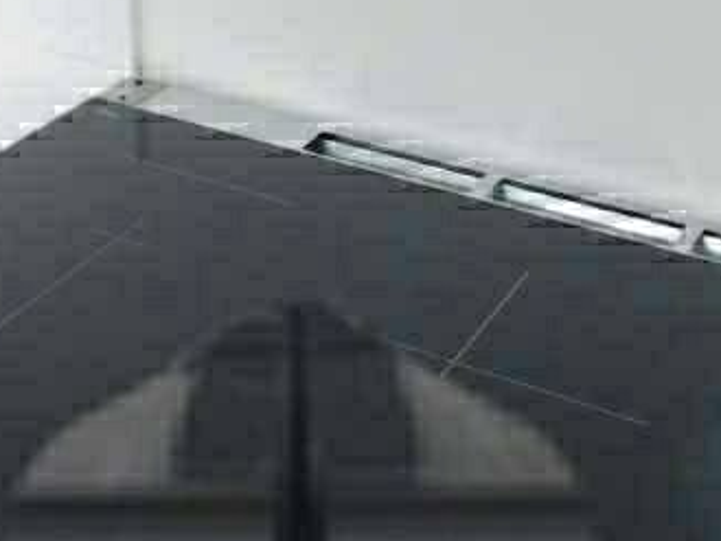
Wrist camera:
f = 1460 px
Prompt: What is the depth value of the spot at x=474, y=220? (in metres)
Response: 0.967

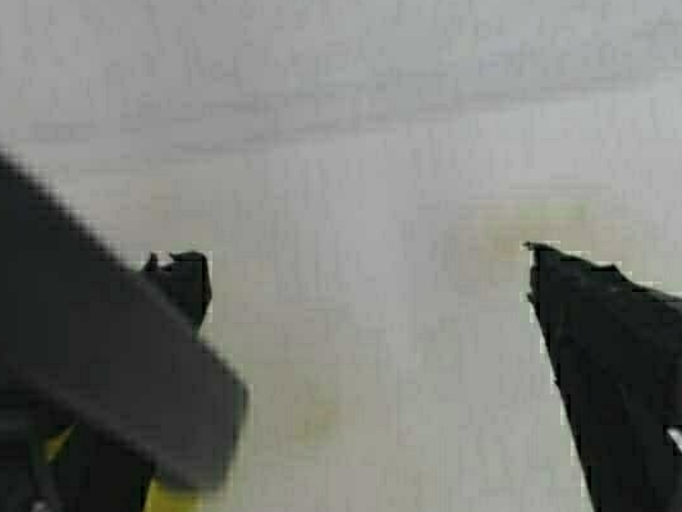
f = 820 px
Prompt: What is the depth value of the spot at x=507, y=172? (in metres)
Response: 0.231

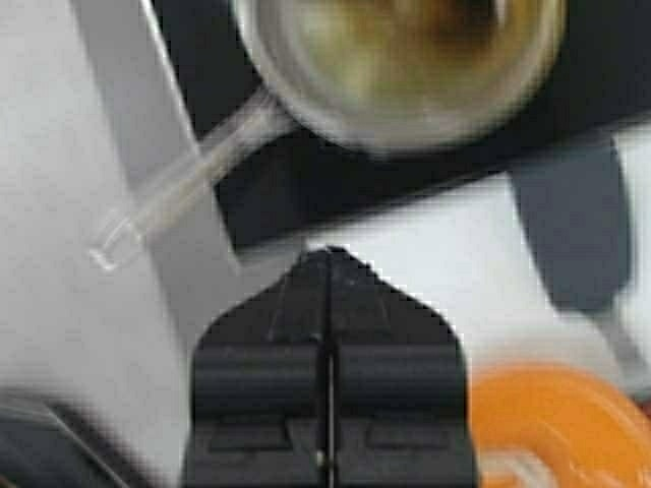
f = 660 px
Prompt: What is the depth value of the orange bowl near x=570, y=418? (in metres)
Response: 0.447

